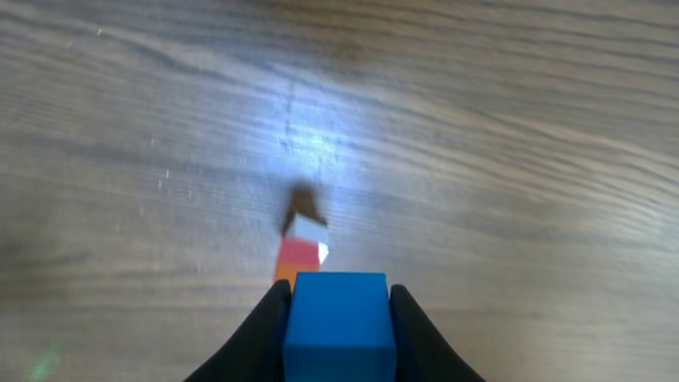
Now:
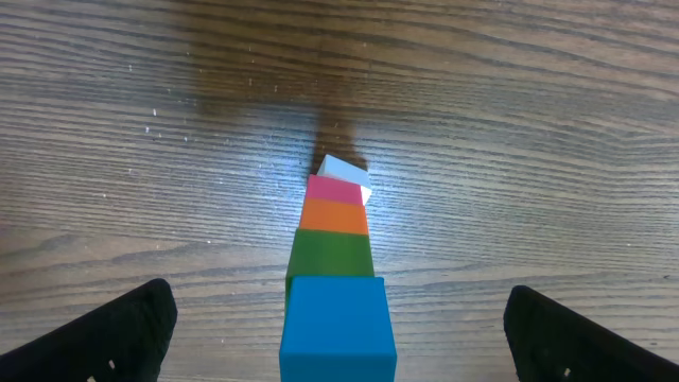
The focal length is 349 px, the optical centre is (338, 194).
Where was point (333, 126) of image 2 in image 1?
[304, 192]
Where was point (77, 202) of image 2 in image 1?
[95, 231]
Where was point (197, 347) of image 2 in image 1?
[180, 344]
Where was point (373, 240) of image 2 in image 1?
hidden
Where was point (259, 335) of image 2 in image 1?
hidden
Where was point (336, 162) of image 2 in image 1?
[304, 221]
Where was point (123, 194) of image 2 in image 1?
[134, 229]
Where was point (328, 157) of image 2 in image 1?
[298, 216]
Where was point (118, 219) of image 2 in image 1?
[127, 246]
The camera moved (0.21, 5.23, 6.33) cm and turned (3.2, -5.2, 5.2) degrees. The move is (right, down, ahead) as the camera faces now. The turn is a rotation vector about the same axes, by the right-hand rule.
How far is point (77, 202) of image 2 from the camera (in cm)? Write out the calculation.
Same point in image 1: (95, 231)
Lens distortion: small
With the camera's turn undone = (95, 231) rotated by (-3.2, 5.2, -5.2) degrees = (142, 268)
Disparity in y = 268 - 202 = 66 px
Pixels from centre = 268 - 194 = 74 px
Depth = (focal length × move down - pixels from centre × move ahead) / disparity = (349 × 5.23 - 74 × 6.33) / 66 = (1825.27 - 468.42) / 66 = 1356.85 / 66 = 20.6 cm
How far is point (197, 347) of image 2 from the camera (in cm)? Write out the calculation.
Same point in image 1: (180, 344)
Lens distortion: small
With the camera's turn undone = (180, 344) rotated by (-3.2, 5.2, -5.2) degrees = (228, 374)
Disparity in x = 228 - 197 = 31 px
Pixels from centre = 228 - 338 = -110 px
Depth = (focal length × move right - pixels from centre × move ahead) / disparity = (349 × 0.21 - (-110) × 6.33) / 31 = (73.29 - (-696.3)) / 31 = 769.59 / 31 = 24.8 cm
